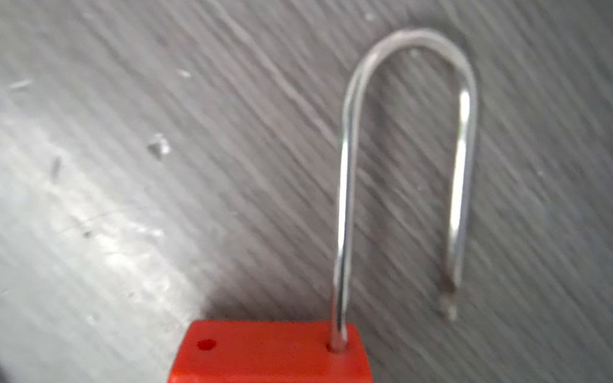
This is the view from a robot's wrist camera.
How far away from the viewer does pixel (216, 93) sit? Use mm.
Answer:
83 millimetres
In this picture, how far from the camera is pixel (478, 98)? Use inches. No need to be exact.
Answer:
3 inches
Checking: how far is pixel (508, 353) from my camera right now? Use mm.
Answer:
99 millimetres
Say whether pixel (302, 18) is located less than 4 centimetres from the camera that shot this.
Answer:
no
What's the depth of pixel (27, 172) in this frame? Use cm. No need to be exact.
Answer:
9 centimetres
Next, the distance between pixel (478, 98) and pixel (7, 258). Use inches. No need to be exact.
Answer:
4 inches
